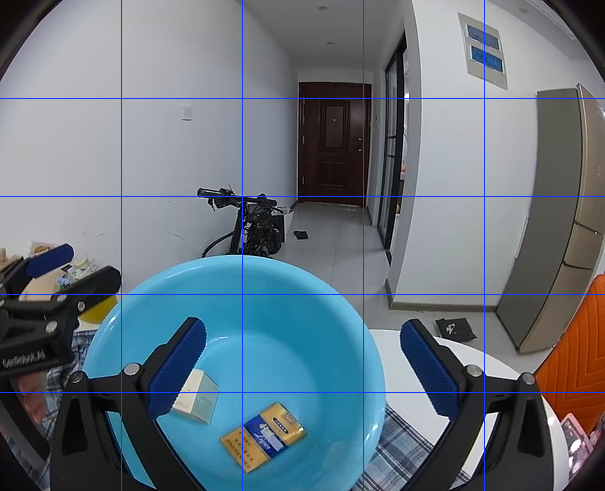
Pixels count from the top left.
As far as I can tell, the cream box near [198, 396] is 0.6 ft from the camera.
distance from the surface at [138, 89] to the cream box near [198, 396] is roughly 3.5 ft
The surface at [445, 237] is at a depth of 4.0 ft.
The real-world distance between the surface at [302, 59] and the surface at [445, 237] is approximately 10.3 ft.
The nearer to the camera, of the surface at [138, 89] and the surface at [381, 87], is the surface at [138, 89].
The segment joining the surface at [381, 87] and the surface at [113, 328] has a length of 10.7 ft.
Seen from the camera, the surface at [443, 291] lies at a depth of 4.6 ft.
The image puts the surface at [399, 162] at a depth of 6.6 ft.
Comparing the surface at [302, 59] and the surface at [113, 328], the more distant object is the surface at [302, 59].
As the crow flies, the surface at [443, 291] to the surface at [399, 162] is 4.3 ft.
